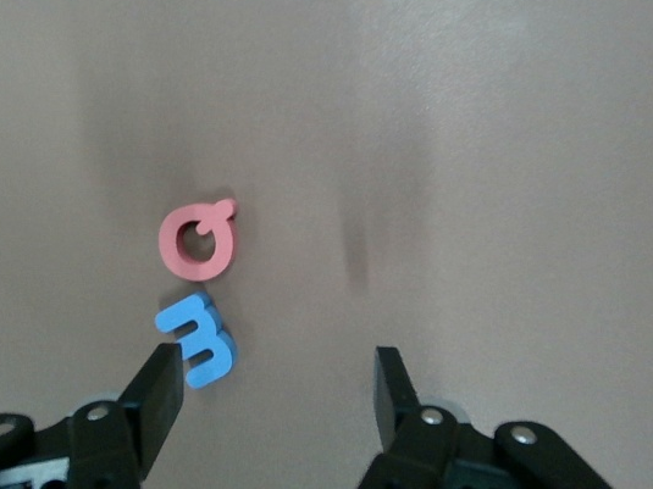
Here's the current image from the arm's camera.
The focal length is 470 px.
Operator: Operator question: how far should I jog the arm left/right and up/down to center on the pink letter @ column 212, row 217? Use a full sentence.
Robot: The end effector points straight at the pink letter @ column 212, row 217 after shifting 2.9cm left and 5.2cm up.
Operator: i need the depth for the pink letter @ column 212, row 217
Use a full sentence.
Robot: The picture puts the pink letter @ column 212, row 217 at a depth of 19.7cm.
